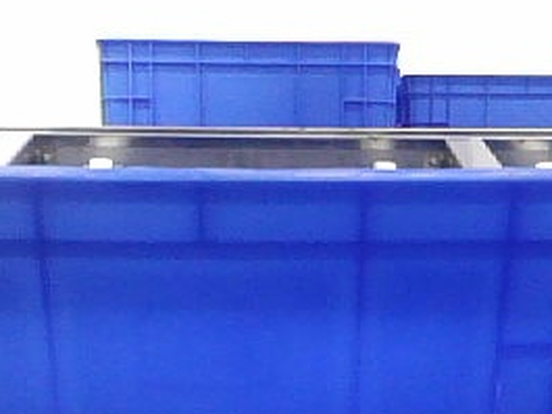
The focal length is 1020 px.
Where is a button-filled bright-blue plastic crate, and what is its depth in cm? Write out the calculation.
Pixel: (236, 84)
Opposite edges: (102, 82), (396, 86)
Size in the image = √((396 - 102)² + (86 - 82)²) = 294 px
True size ≈ 41.2 cm
Depth = focal length × true size / size in the image = 1020 × 41.2 / 294 = 142.9 cm
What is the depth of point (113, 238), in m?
0.437
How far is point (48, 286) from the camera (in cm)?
44.6
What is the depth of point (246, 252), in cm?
44.1
